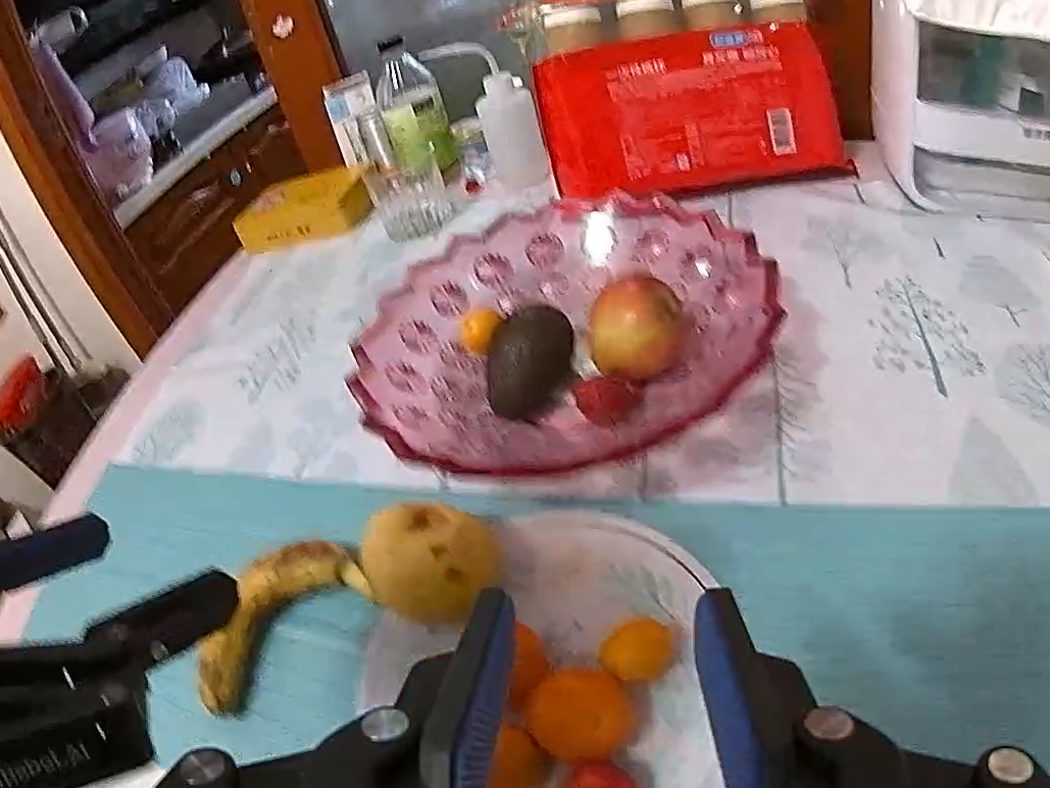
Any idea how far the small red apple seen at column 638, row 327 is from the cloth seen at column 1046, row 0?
The cloth seen at column 1046, row 0 lies at a distance from the small red apple seen at column 638, row 327 of about 434mm.
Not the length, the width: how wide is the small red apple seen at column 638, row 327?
Side to side, the width of the small red apple seen at column 638, row 327 is about 59mm.
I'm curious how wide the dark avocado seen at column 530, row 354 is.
A gripper closing on the dark avocado seen at column 530, row 354 needs an opening of about 55mm.
